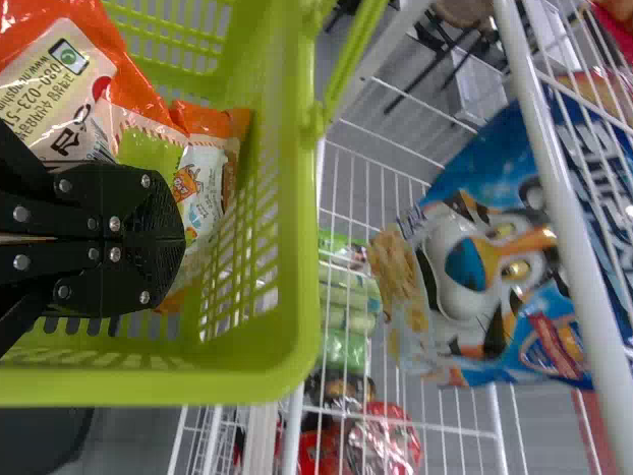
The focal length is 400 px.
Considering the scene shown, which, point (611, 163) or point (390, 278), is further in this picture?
point (390, 278)

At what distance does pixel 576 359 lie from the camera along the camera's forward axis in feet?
1.00

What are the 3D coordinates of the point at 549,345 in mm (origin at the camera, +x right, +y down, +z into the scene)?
(185, 86, 315)

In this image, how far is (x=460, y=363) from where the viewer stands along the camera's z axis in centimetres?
37.5

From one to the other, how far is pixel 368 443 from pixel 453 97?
77.90 inches

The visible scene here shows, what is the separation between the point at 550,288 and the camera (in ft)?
1.07

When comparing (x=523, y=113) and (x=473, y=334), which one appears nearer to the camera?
(x=523, y=113)

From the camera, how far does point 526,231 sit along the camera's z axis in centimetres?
35.0

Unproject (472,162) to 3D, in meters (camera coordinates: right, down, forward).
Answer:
(0.158, -0.076, 0.403)

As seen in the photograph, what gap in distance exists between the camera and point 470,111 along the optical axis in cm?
198.3

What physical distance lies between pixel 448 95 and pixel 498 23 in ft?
6.63

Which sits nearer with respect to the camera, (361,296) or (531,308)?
(531,308)

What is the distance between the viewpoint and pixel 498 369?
357 millimetres

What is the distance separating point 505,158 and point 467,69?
81.47 inches

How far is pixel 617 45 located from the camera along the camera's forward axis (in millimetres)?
345

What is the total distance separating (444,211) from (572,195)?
0.23 m

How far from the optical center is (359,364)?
667mm

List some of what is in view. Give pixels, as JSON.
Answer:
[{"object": "basket", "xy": [293, 341]}, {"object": "orange snack bag", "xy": [56, 82]}]
